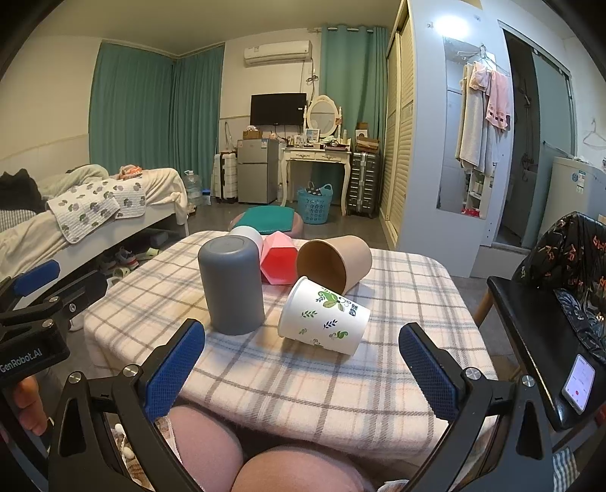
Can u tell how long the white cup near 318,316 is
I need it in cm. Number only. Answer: 8.1
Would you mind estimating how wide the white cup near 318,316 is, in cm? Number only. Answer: 5.8
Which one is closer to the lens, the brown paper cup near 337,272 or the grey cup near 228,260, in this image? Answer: grey cup
